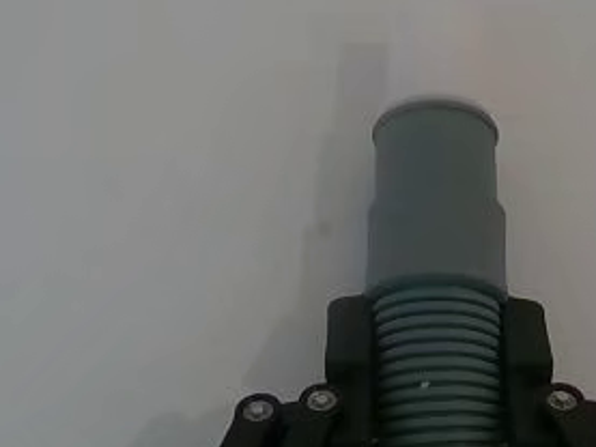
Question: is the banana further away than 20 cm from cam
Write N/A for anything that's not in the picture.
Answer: N/A

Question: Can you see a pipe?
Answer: Yes

